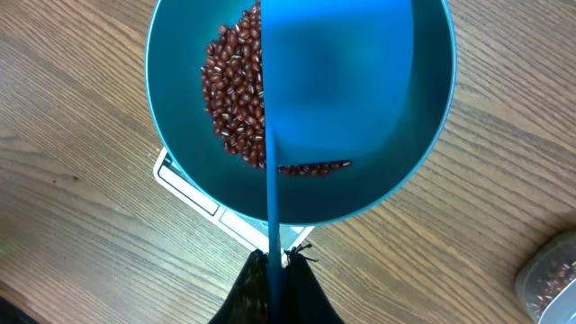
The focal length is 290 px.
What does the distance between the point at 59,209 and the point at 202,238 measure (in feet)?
0.55

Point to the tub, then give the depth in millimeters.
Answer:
(549, 279), 220 millimeters

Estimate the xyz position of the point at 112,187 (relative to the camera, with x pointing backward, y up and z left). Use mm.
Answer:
(-304, -28, 181)

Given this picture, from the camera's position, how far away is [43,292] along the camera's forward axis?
349 millimetres

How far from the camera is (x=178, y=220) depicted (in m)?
0.30

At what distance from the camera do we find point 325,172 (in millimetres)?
212

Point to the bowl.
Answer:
[361,198]

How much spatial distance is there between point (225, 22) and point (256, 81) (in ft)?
0.15

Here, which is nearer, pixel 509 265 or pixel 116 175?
pixel 509 265

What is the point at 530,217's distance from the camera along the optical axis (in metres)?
0.24

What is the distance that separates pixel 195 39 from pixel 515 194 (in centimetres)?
28.2

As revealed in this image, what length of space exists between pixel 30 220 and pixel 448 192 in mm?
442

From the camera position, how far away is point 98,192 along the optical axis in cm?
30.8

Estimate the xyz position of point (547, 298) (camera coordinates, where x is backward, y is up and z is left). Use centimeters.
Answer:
(-21.1, -10.0, -19.1)

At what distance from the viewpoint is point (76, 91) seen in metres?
0.29

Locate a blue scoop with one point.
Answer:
[271,207]

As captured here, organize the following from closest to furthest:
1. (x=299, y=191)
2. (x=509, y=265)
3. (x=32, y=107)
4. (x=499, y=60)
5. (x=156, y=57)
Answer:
(x=156, y=57), (x=299, y=191), (x=499, y=60), (x=509, y=265), (x=32, y=107)

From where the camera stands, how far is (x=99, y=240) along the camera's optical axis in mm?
320

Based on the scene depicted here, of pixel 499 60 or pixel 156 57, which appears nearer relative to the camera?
pixel 156 57

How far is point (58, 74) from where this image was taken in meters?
0.29
